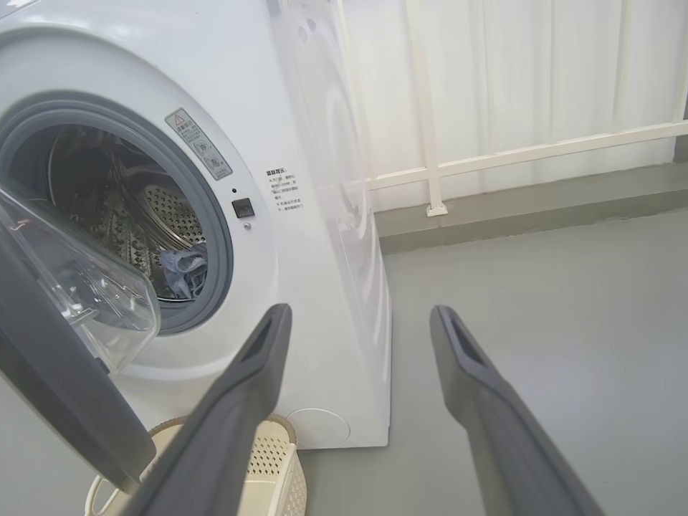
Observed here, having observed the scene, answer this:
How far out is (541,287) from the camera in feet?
2.803

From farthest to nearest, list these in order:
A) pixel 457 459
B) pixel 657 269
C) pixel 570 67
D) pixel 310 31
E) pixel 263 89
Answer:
pixel 570 67, pixel 657 269, pixel 457 459, pixel 310 31, pixel 263 89

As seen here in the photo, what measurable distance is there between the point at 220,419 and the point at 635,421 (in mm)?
677

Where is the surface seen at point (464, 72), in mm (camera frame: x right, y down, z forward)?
(345, -537, 993)

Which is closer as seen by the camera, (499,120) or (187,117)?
(187,117)

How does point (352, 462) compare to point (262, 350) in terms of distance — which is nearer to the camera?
point (262, 350)

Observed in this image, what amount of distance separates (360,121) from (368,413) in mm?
857

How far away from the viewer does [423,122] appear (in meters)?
1.034

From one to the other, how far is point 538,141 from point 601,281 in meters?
0.485

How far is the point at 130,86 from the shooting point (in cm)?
34.9

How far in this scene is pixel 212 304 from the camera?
47.8 centimetres

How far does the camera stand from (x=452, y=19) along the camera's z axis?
36.76 inches

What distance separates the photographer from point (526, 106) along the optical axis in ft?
3.341

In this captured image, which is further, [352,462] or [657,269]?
[657,269]

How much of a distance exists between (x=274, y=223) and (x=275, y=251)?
4.7 cm

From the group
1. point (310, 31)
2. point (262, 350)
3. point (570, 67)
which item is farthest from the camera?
point (570, 67)

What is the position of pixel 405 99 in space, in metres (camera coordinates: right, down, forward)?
(0.180, -0.473, 1.032)

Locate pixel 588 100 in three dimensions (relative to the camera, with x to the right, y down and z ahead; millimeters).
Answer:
(718, -463, 993)

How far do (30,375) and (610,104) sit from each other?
1.355 metres

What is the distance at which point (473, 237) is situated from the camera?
43.39 inches

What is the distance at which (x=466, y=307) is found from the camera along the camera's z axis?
848 mm

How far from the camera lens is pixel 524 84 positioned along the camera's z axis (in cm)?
99.0

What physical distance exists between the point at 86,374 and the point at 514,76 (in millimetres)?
1171
